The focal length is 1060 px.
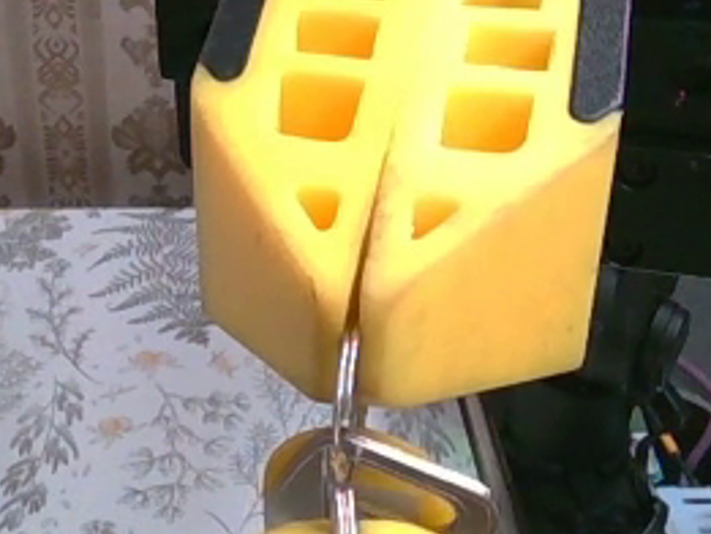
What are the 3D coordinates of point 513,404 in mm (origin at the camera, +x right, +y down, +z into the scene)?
(82, 71, 565)

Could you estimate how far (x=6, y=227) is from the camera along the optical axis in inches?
28.90

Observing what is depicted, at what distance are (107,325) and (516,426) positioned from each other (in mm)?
258

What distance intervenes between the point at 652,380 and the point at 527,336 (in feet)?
1.360

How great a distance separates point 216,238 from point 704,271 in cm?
9.5

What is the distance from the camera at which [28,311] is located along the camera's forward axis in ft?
2.165

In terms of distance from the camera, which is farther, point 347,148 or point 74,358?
point 74,358

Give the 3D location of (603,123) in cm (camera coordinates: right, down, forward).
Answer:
(2.7, -1.6, 11.6)

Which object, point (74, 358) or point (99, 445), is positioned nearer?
point (99, 445)

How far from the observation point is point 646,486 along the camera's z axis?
559 mm

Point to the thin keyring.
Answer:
(341, 399)

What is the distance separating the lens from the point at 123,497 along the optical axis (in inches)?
21.51

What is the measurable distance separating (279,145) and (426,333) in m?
0.026

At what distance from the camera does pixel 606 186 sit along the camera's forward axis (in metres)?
0.119

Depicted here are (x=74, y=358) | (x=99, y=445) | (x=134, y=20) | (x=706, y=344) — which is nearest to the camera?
(x=99, y=445)

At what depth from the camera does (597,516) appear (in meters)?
0.547

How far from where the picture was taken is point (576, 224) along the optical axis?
0.118 metres

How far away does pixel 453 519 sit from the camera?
11.8 centimetres
